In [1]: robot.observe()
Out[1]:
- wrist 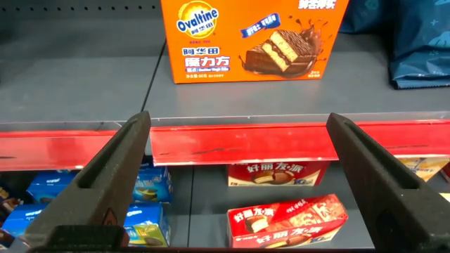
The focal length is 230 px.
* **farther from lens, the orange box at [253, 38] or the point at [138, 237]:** The point at [138, 237]
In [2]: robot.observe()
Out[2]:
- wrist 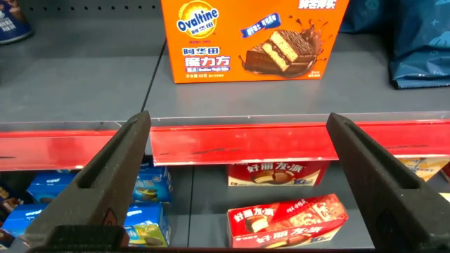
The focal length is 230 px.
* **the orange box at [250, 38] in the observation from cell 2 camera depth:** 22.5 centimeters
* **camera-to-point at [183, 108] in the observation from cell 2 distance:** 22.7 centimeters
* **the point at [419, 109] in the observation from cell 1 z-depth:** 22.0 centimeters
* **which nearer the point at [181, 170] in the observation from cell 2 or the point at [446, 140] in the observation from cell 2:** The point at [446, 140] in the observation from cell 2
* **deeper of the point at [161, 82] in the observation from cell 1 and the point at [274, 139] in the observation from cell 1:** The point at [161, 82] in the observation from cell 1
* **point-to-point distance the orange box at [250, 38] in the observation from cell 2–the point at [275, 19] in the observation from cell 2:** 2.8 centimeters
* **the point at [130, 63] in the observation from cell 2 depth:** 29.5 centimeters
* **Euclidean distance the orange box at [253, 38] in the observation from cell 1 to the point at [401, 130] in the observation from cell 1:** 16.6 centimeters
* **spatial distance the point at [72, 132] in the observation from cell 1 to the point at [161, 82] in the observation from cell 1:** 10.4 centimeters
